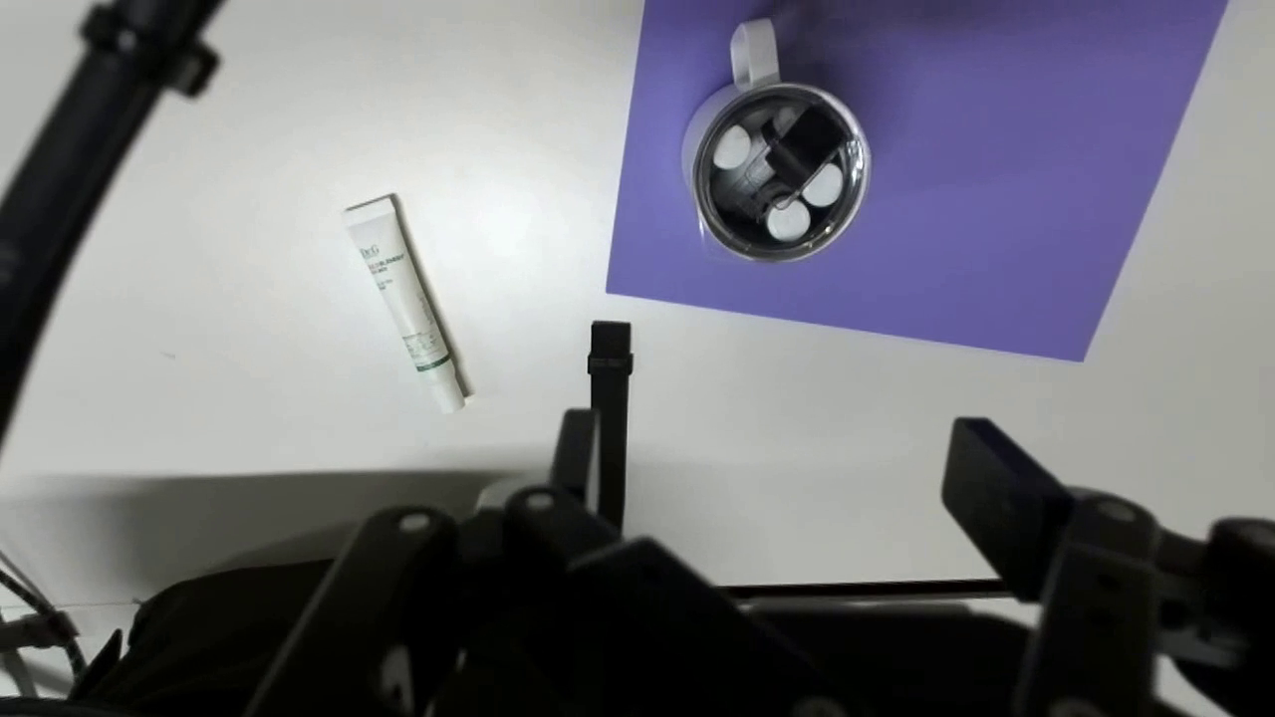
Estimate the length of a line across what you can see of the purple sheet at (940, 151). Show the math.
Actual span: about 32.9 cm
Edges: (631, 108), (1156, 181)
Span in pixels = sqrt((1156 - 631)^2 + (181 - 108)^2) = 530 px
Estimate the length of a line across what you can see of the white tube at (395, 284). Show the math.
Actual span: about 14.1 cm
Edges: (365, 204), (443, 412)
Span in pixels = sqrt((443 - 365)^2 + (412 - 204)^2) = 222 px
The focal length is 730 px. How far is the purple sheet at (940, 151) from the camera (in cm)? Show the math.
Distance = focal length * actual span / span in pixels = 730 * 32.9 / 530 = 45.3 cm
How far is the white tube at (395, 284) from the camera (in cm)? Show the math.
Distance = focal length * actual span / span in pixels = 730 * 14.1 / 222 = 46.4 cm
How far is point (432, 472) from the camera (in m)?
0.53
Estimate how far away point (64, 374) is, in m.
0.50
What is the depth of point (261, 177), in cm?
44.8
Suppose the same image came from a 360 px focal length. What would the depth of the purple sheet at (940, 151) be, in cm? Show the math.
Distance = focal length * actual span / span in pixels = 360 * 32.9 / 530 = 22.3 cm
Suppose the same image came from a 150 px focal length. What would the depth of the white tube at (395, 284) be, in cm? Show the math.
Distance = focal length * actual span / span in pixels = 150 * 14.1 / 222 = 9.5 cm
